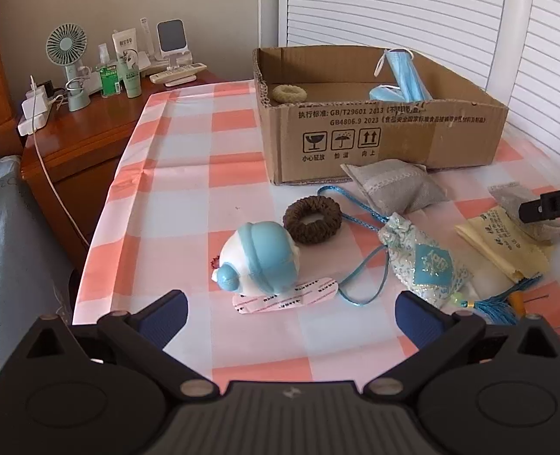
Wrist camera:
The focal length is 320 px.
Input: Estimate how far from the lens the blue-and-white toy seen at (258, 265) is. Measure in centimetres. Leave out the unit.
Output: 17.9
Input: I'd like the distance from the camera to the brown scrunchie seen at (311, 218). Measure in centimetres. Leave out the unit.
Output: 25.3
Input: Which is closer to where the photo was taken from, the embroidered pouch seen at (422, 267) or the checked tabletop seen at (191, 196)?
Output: embroidered pouch
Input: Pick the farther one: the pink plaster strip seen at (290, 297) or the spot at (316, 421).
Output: pink plaster strip seen at (290, 297)
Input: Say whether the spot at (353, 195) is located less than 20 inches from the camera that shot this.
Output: Yes.
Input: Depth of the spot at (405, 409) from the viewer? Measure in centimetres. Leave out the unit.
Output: 5.2
